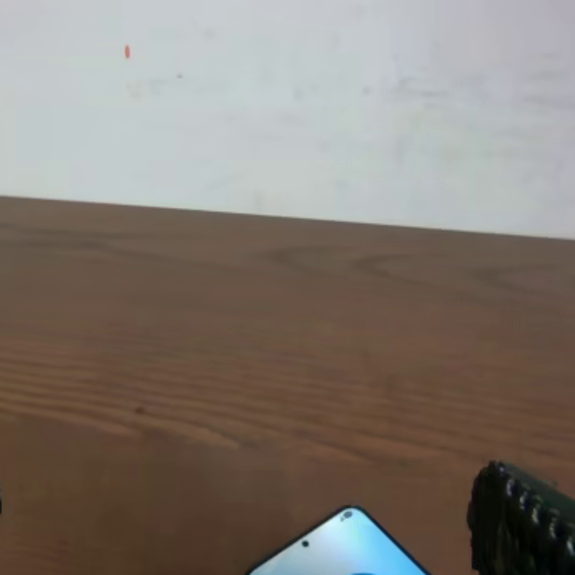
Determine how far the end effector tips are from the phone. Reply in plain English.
About 185 millimetres straight-line.
